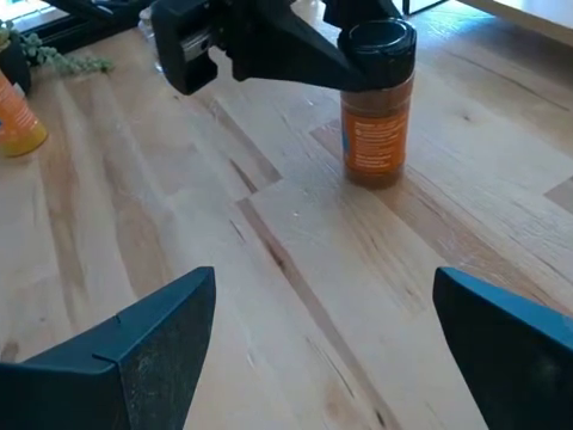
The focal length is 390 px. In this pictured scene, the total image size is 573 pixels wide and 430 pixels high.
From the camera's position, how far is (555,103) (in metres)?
0.312

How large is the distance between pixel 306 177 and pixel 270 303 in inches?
4.26

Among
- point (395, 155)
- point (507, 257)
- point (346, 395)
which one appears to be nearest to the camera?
point (346, 395)

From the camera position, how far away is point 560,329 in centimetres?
6.8

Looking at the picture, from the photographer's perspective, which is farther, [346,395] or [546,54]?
[546,54]

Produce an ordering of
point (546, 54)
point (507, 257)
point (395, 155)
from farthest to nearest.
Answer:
point (546, 54) > point (395, 155) > point (507, 257)

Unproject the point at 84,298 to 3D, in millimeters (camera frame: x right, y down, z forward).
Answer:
(-136, 56, 261)

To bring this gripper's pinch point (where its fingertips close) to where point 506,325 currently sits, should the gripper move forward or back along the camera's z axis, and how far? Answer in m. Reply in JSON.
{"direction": "back", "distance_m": 0.034}

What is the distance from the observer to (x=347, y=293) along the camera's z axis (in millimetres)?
233

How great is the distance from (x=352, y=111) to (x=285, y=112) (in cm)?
12.7

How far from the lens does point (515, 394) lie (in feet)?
0.240

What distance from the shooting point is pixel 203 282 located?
9.5 cm

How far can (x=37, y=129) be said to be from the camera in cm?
38.3

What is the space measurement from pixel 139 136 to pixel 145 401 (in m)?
0.343

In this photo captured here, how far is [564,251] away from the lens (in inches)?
8.99

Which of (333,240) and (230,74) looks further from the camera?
(230,74)

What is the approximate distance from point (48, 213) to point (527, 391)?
13.76 inches

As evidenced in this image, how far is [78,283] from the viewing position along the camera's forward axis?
0.884ft

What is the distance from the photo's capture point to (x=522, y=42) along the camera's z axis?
374mm

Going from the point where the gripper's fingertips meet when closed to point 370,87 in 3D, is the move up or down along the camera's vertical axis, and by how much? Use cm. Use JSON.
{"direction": "up", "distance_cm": 9.2}

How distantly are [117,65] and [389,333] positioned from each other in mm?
447

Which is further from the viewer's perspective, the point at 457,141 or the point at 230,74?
the point at 230,74

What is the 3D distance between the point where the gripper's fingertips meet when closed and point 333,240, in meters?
0.152

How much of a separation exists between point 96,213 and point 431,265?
25.6 centimetres

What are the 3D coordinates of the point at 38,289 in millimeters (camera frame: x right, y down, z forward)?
(-174, 52, 272)

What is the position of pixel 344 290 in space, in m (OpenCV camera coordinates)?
(0.035, 0.046, 0.235)

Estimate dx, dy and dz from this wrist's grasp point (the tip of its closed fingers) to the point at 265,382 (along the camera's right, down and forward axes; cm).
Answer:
(-2.3, 7.1, 9.8)
